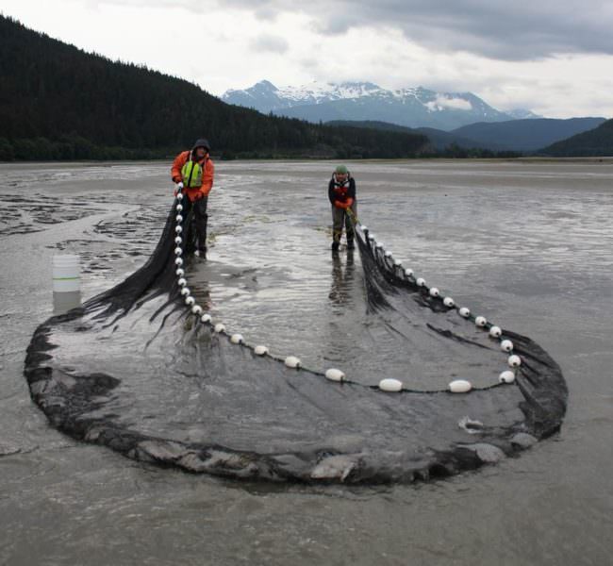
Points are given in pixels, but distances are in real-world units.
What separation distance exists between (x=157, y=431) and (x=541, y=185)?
30641 millimetres

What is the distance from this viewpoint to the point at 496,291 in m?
8.49

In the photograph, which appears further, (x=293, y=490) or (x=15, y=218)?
(x=15, y=218)

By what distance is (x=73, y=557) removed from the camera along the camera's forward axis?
297cm

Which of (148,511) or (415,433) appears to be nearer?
(148,511)

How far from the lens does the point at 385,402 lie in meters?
4.45

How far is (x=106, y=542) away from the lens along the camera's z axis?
10.1 ft

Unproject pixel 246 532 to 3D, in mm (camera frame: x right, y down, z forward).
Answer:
(-277, 1153, 3160)

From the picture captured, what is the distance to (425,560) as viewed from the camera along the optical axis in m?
2.97

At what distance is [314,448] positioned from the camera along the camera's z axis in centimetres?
381

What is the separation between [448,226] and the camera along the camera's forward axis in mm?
15422

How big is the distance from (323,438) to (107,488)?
1225 millimetres

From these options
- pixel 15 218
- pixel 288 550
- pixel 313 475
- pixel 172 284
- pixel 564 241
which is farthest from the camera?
pixel 15 218

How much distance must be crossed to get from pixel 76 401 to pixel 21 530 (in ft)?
4.82

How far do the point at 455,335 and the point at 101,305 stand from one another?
365 centimetres

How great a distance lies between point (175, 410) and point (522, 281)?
6.03 meters

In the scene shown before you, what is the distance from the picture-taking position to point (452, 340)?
20.4 feet

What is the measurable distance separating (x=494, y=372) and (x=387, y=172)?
45.0m

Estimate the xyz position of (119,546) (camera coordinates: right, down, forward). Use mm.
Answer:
(-835, 1176, 3051)

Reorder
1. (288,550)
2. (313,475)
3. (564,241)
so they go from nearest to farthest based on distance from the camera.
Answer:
1. (288,550)
2. (313,475)
3. (564,241)

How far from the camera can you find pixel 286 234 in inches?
559

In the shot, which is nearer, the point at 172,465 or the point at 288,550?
the point at 288,550

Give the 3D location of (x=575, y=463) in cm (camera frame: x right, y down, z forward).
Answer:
(150, 101, 382)
